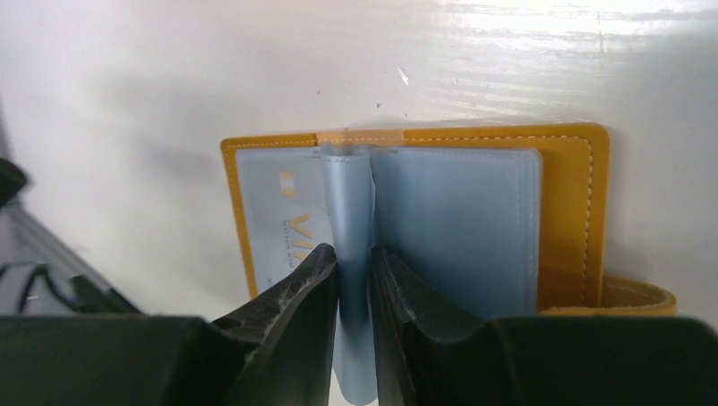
Q: Please determine how far apart point (418, 66) and point (453, 183) are.
a) 22 millimeters
b) 41 millimeters
A: b) 41 millimeters
Q: Work out how far point (366, 323) is from the camera's viewpoint.
a) 210 millimeters
b) 134 millimeters
A: b) 134 millimeters
Q: Next: point (418, 66) or point (95, 240), which is closer to the camera?
a) point (418, 66)
b) point (95, 240)
A: a) point (418, 66)
Q: What is the depth value of point (694, 247)?
a) 646 millimeters
b) 342 millimeters
c) 181 millimeters
d) 96 millimeters
A: d) 96 millimeters
